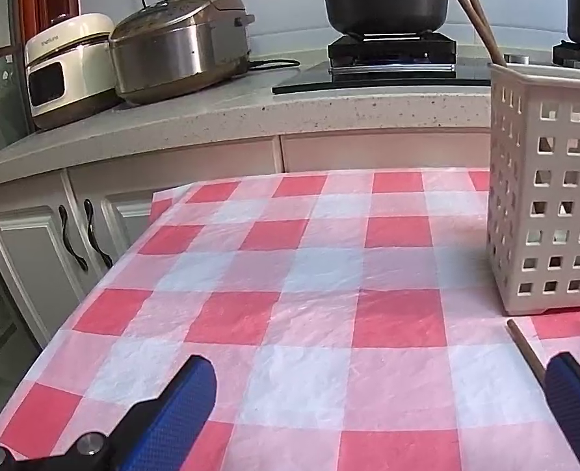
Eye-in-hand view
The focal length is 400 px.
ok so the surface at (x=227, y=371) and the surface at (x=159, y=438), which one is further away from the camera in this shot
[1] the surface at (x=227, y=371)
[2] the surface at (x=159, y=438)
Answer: 1
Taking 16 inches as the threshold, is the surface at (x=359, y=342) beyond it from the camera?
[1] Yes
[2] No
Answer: 2
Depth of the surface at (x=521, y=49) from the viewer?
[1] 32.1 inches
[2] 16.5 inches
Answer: 1
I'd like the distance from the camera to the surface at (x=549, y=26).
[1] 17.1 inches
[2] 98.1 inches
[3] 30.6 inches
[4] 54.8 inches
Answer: 3
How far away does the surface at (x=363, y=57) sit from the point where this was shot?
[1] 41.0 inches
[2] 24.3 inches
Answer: 2
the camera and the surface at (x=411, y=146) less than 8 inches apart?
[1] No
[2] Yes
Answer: 1
